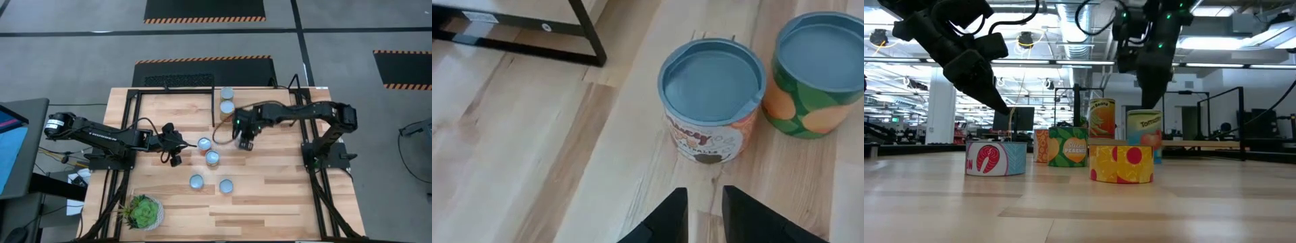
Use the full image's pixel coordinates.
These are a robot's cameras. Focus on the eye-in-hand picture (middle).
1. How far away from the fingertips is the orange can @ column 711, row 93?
85 mm from the fingertips.
